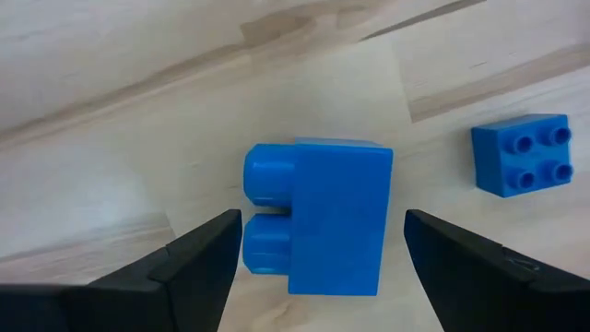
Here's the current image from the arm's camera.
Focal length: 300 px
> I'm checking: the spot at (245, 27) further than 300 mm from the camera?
No.
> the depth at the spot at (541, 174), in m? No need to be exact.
About 0.13 m.
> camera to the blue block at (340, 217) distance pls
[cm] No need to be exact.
About 12 cm.
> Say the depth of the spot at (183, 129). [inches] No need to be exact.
About 5 in.
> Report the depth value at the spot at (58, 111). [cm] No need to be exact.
About 13 cm.
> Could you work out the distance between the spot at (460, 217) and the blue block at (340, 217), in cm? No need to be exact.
About 8 cm.
